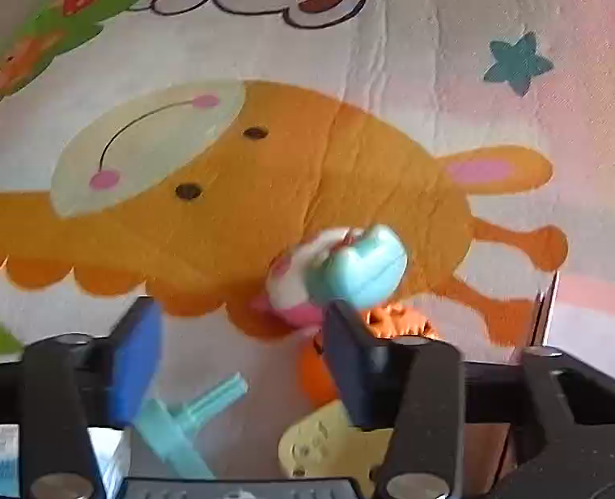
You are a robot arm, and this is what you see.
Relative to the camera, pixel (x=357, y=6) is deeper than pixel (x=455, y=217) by 128 mm.
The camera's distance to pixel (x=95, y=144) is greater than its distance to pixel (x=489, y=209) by 53 mm.
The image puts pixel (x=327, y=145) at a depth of 352 mm.
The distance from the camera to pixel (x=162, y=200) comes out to 326 mm.
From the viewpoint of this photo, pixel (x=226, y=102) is 391 mm away.
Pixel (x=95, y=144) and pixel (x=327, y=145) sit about 147 mm from each other.
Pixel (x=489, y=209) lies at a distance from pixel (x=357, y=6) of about 214 mm.
